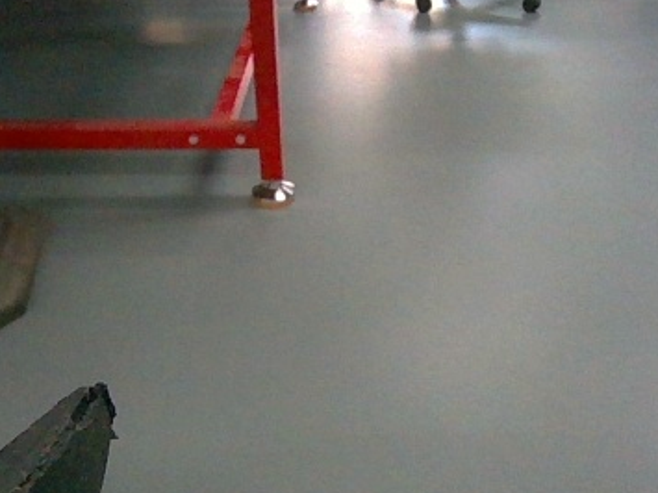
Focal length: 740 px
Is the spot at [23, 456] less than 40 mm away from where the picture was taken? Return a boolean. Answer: False
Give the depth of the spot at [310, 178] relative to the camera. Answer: Roughly 144.4 cm
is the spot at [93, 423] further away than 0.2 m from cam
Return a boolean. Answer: False
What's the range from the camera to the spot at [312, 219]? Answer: Roughly 130.3 cm
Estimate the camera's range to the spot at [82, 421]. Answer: Roughly 9.5 cm
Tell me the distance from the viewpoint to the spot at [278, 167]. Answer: Roughly 132.5 cm
